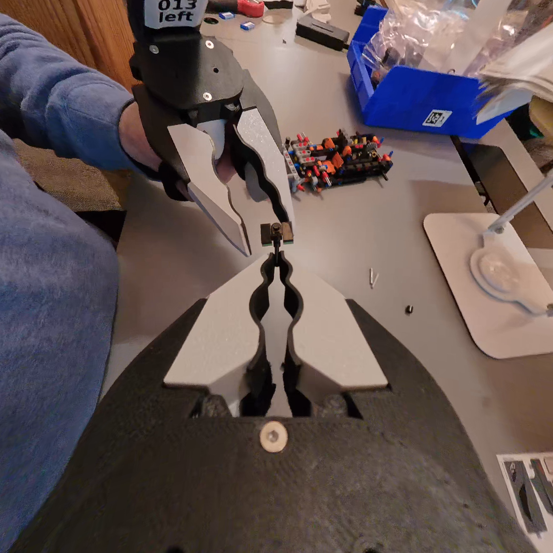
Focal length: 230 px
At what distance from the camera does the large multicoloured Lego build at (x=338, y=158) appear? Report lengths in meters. It's 0.367m away.
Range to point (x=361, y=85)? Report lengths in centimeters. The depth is 44.2cm.
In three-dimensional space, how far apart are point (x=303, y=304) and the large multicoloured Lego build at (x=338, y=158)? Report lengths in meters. About 0.349m, straight-line.
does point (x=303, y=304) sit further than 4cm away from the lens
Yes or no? Yes.
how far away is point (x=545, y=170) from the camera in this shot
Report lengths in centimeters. Looks like 145.9cm.
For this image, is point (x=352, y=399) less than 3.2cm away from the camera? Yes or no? No.
